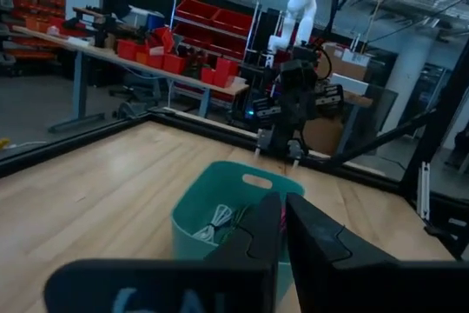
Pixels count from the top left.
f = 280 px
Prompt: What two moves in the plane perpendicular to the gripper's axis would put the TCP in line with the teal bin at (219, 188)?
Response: It's 7.5 centimeters left and 13.4 centimeters down in the gripper's frame.

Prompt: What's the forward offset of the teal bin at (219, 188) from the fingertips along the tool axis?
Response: Close to 29.4 centimeters.

